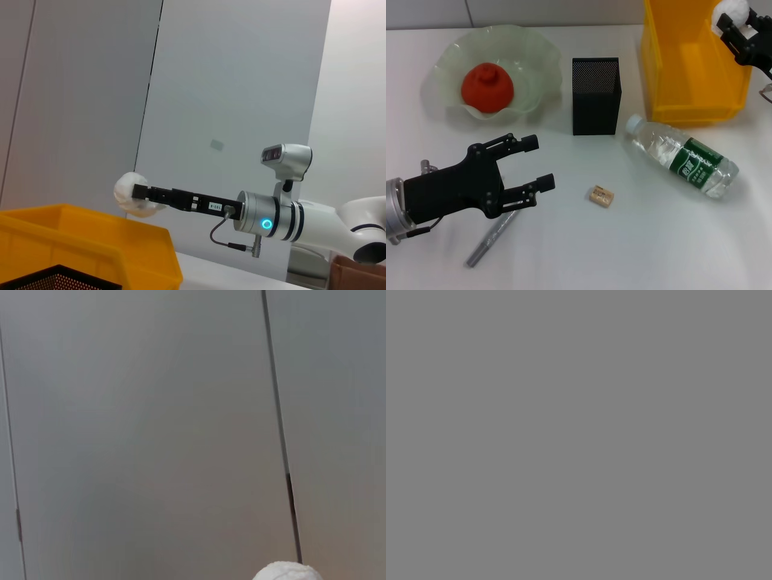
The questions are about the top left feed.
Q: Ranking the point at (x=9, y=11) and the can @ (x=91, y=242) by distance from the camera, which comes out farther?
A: That's the point at (x=9, y=11).
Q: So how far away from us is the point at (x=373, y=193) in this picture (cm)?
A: Its depth is about 240.7 centimetres.
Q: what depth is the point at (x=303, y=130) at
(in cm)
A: 81.6 centimetres from the camera.
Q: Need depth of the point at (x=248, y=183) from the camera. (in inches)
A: It's about 33.2 inches away.
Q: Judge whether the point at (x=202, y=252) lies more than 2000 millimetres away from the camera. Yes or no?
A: no
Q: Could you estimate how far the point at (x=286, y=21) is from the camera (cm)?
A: About 83.5 centimetres.
